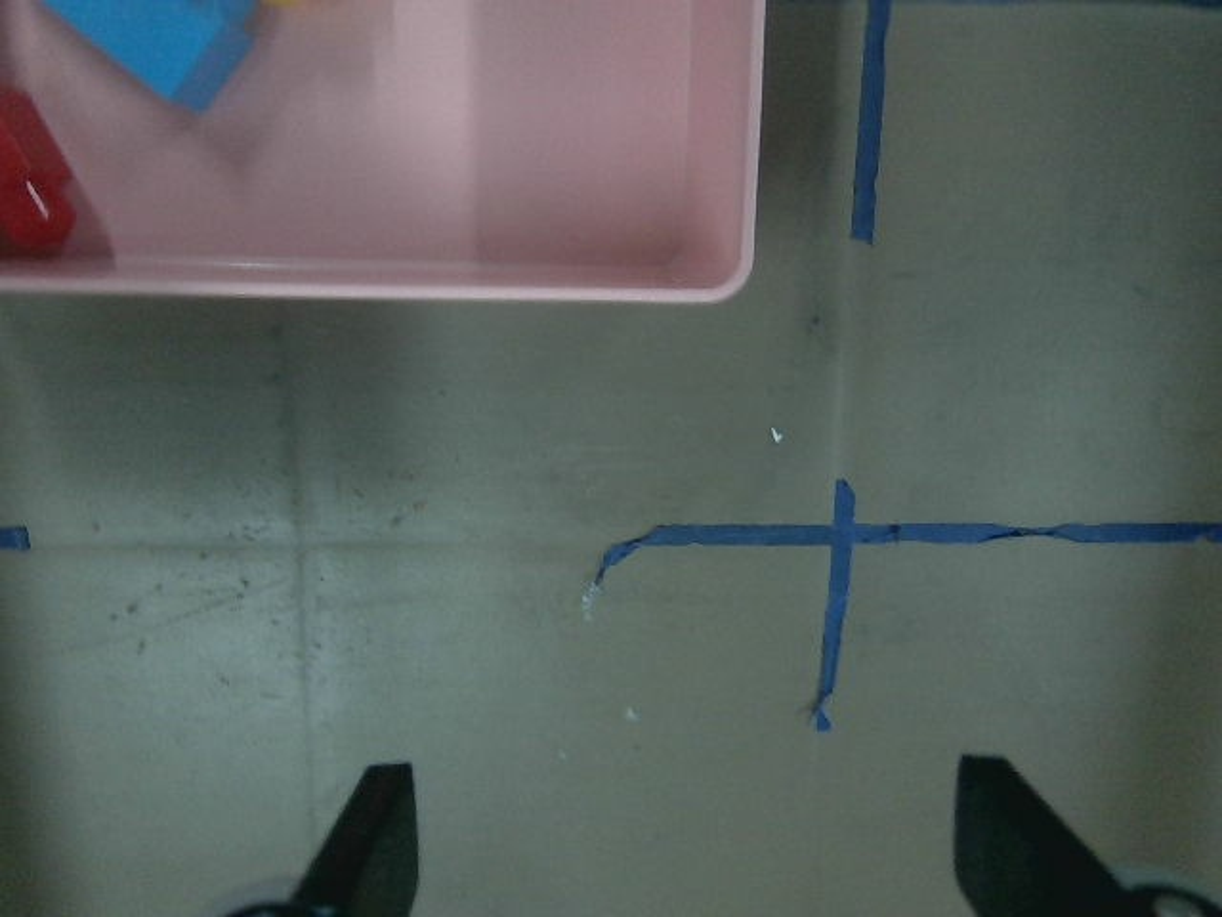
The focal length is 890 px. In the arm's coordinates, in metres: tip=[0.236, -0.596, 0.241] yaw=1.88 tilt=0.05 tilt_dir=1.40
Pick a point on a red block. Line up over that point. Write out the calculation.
Red block: pixel (35, 211)
Going straight down, the gripper lands at: (618, 512)
Error right in the image ≈ -0.228 m
Error up in the image ≈ 0.136 m
Image right, in the arm's axes = (cos(yaw), sin(yaw)) = (cos(1.88), sin(1.88)) = (-0.304, 0.953)
Image up, in the arm's axes = (-sin(yaw), cos(yaw)) = (-0.953, -0.304)
Move = error right · image right + error up · image up = -0.228 · (-0.304, 0.953) + 0.136 · (-0.953, -0.304) = (-0.060, -0.259) m
Target = tip + move = (0.236, -0.596) + (-0.060, -0.259) = (0.176, -0.855) m
Length of the move = √((-0.060)² + (-0.259)²) = 0.266 m
Lined up before the move (within 0.02 m)? 0.266 ≥ 0.02, so no
